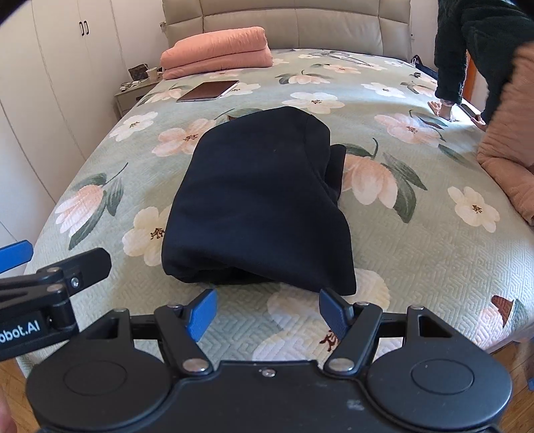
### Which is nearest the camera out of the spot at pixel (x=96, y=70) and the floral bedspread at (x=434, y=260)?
floral bedspread at (x=434, y=260)

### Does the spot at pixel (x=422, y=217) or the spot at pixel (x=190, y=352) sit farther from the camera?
spot at pixel (x=422, y=217)

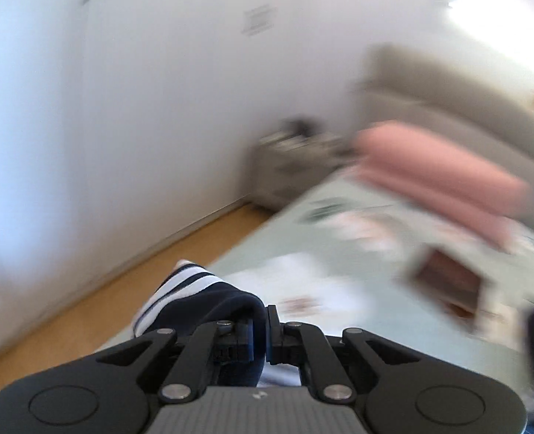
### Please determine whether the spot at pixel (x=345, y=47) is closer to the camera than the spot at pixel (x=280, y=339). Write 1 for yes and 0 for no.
0

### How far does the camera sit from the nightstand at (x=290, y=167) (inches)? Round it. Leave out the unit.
54

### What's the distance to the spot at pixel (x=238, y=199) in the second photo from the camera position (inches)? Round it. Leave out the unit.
59

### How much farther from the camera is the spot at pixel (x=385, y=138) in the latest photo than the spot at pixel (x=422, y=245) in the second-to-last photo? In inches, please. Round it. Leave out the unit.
18

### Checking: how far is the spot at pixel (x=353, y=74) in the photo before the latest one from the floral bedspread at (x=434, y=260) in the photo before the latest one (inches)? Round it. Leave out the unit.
41

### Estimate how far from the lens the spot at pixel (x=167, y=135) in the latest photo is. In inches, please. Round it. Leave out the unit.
37

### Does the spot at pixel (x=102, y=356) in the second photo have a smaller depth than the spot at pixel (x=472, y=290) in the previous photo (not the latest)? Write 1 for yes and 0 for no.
1

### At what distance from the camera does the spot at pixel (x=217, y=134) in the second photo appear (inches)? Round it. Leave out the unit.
46

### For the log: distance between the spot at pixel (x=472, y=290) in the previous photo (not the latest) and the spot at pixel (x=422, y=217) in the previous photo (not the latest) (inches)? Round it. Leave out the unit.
6

